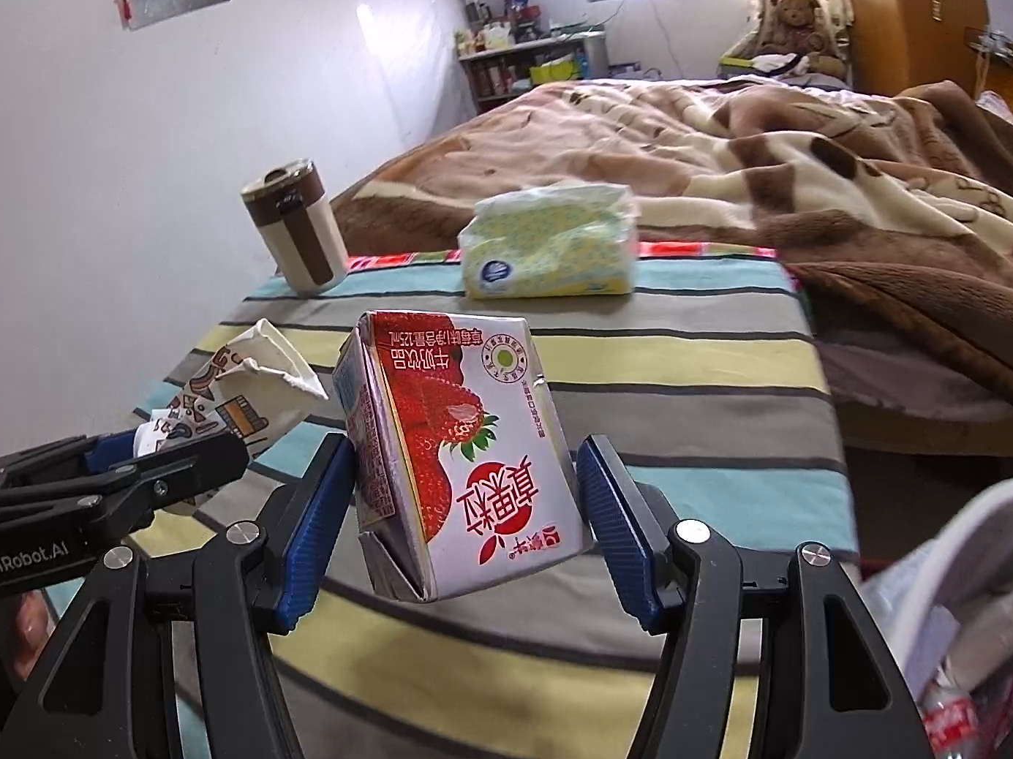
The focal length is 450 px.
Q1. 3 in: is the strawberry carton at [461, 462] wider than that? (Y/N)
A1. N

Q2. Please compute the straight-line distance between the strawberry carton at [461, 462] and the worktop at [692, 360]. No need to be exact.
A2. 8 in

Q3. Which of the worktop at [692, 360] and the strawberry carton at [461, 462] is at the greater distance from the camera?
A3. the worktop

